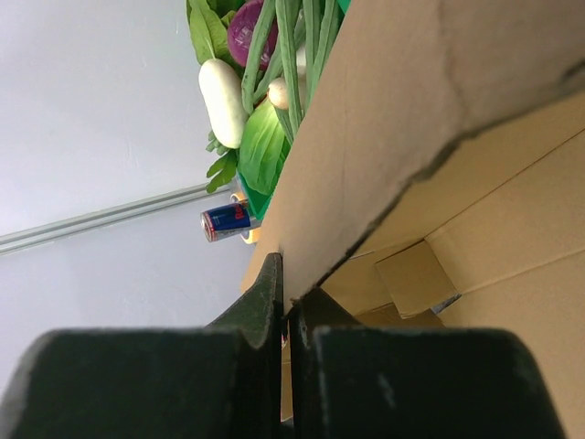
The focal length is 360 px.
1. Next: the point at (514, 317) or the point at (291, 98), which is closer to the camera? Reply in plain English.
It looks like the point at (514, 317) is nearer.
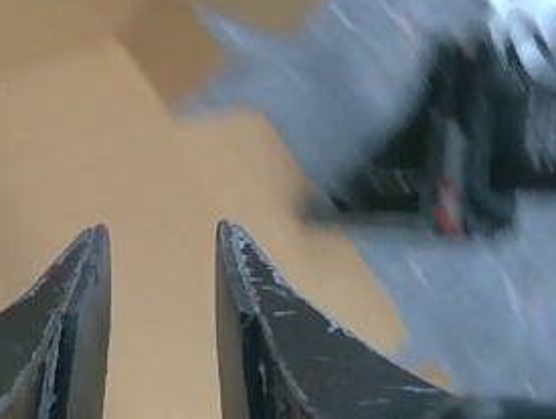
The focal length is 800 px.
2. Next: the point at (548, 298) or the point at (494, 47), which is closer to the camera? Reply in plain English.
It looks like the point at (494, 47) is nearer.
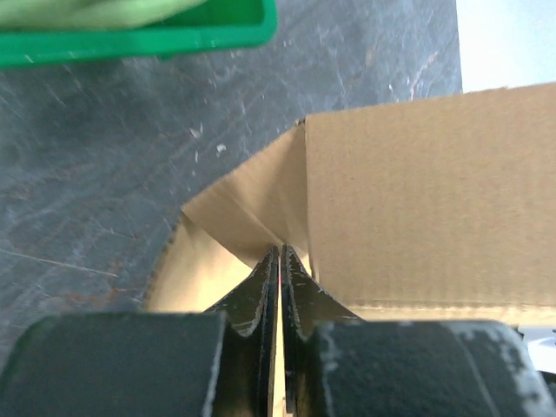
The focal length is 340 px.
3. Next: the point at (182, 61) or the point at (505, 192), which is closer to the camera? Reply in plain English.
It looks like the point at (505, 192) is nearer.
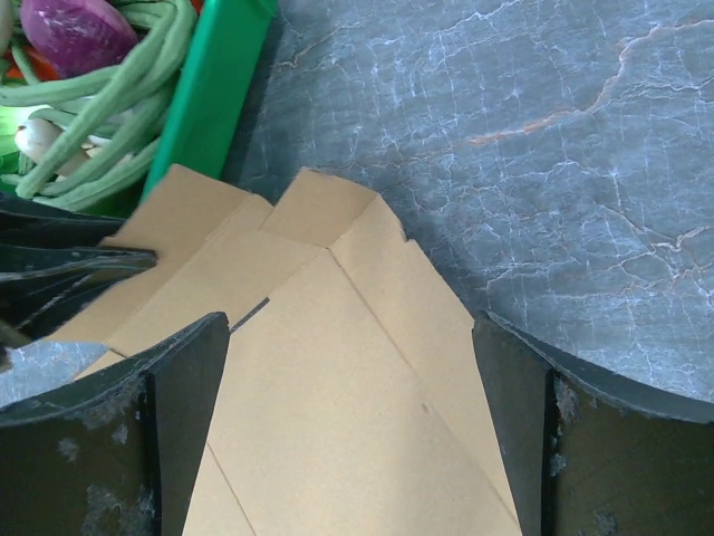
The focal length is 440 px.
4. Next: the point at (293, 420) or the point at (683, 321), which is closer to the camera? Reply in plain English.
It looks like the point at (683, 321) is nearer.
